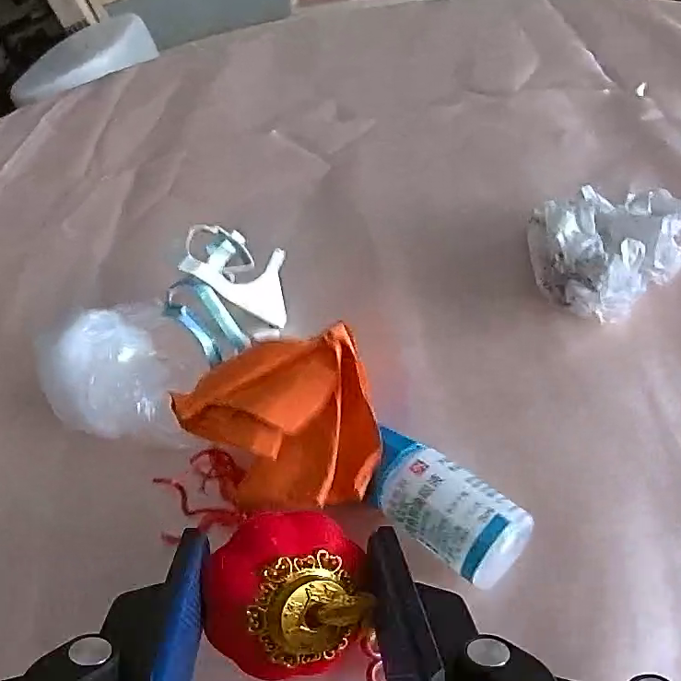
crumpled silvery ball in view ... yes
